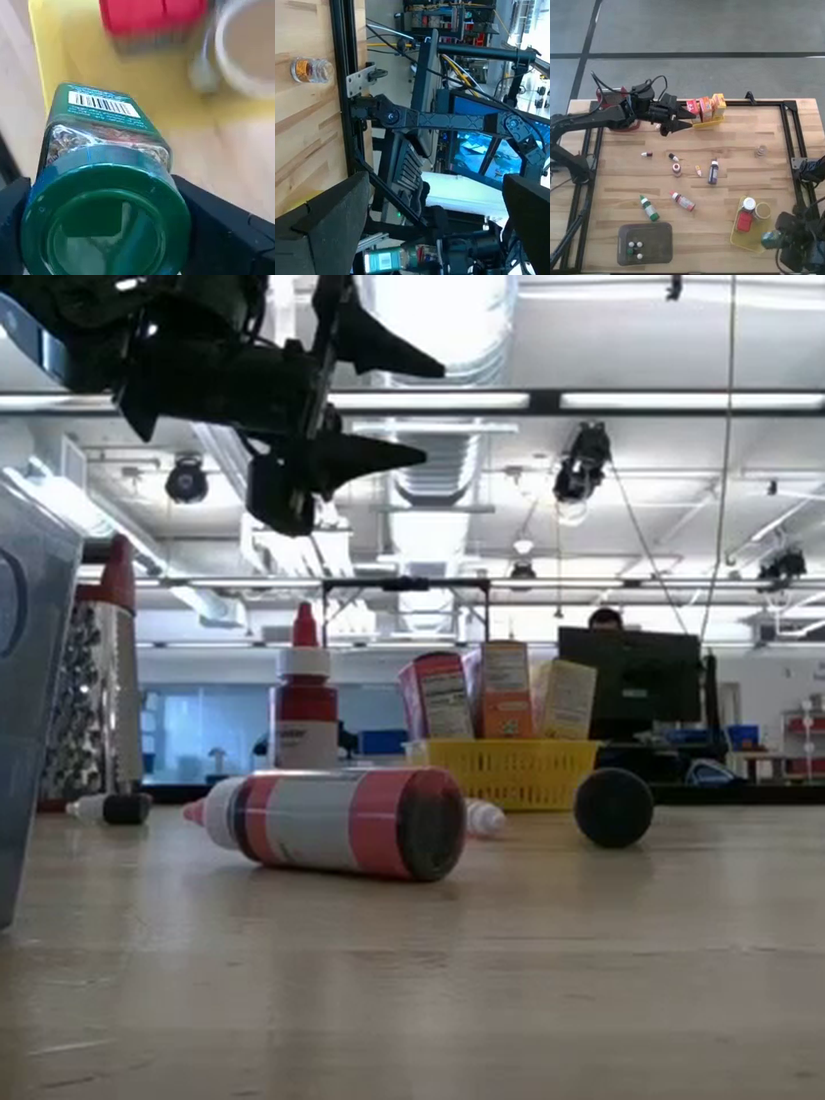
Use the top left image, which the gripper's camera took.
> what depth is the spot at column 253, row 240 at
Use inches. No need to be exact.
3 in.
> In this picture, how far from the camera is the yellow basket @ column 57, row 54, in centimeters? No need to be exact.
28 cm.
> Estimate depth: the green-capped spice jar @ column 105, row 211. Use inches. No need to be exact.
3 in.
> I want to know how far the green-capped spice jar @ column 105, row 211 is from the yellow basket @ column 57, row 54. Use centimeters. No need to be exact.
22 cm.
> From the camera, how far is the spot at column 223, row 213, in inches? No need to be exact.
3 in.
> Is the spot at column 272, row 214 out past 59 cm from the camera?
Nope.
